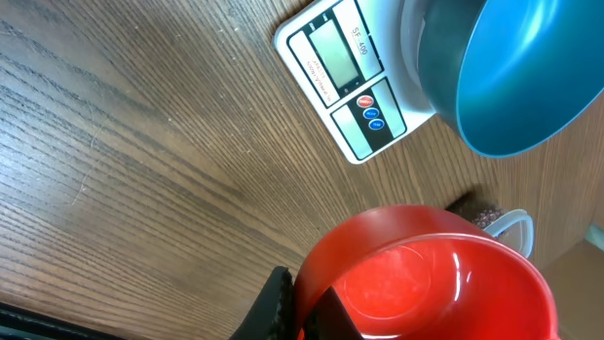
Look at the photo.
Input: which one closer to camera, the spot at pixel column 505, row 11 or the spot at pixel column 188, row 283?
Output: spot at pixel column 505, row 11
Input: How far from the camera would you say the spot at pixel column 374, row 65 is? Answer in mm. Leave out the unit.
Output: 250
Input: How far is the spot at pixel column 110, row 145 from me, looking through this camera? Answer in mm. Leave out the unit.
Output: 225
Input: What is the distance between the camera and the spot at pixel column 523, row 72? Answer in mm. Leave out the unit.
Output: 277
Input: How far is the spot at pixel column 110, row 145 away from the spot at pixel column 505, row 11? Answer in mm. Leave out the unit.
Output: 320
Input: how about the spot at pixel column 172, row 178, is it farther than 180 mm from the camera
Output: yes
